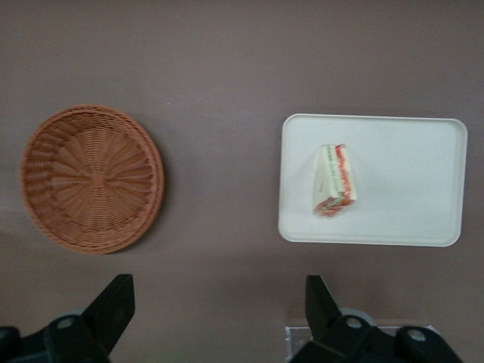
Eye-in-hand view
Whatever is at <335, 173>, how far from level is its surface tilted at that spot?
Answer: 47°
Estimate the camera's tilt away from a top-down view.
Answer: 2°
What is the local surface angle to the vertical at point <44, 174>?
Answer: 40°
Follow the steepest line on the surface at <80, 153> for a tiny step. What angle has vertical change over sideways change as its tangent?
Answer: 3°
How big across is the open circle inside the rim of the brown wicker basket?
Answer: 10.6 inches
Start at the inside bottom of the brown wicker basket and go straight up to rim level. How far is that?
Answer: 1.7 inches
